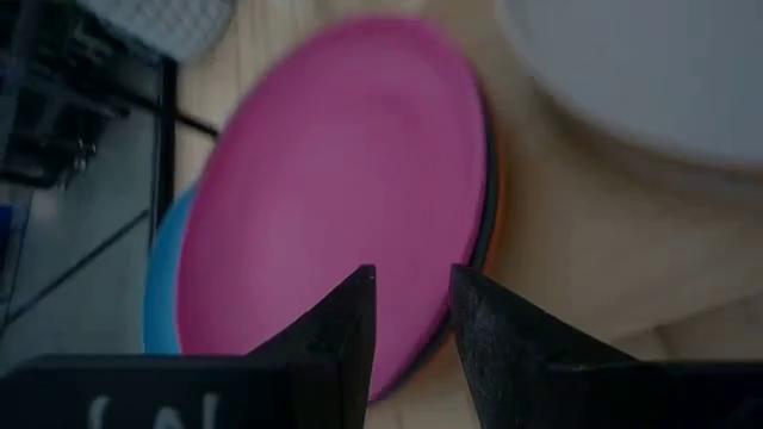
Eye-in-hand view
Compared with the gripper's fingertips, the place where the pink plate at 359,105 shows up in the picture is higher.
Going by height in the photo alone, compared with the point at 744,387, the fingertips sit higher.
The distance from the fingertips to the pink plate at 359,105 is 13.2 cm.
